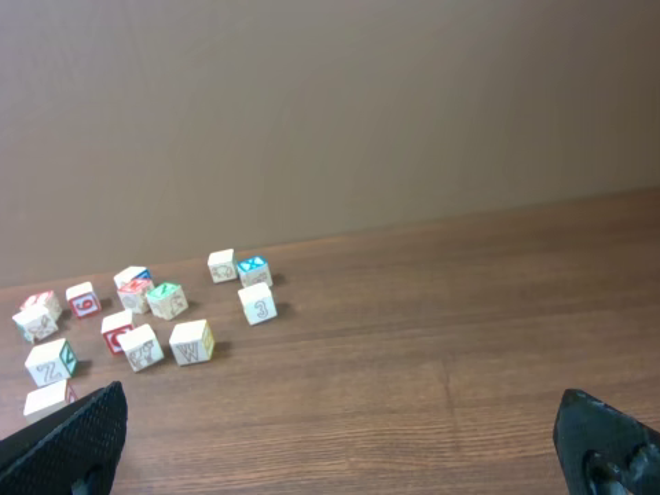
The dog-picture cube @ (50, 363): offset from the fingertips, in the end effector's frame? Left: 27.9 cm / down: 20.5 cm / forward: 26.3 cm
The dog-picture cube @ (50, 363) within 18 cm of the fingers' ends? Nope
